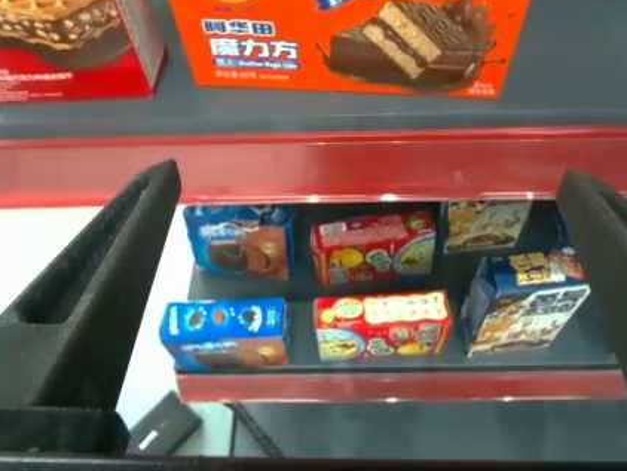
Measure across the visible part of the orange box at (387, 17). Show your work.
Actual span ≈ 14.9 cm
Opposite edges: (177, 17), (523, 17)
Span in the image = 523 − 177 = 346 px
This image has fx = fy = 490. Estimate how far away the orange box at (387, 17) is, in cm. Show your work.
Depth = focal length × actual span / span in the image = 490 × 14.9 / 346 = 21.1 cm
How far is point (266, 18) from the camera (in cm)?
21.5
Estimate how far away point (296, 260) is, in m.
0.635
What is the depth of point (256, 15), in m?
0.214
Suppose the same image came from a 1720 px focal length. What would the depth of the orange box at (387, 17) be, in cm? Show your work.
Depth = focal length × actual span / span in the image = 1720 × 14.9 / 346 = 74.1 cm
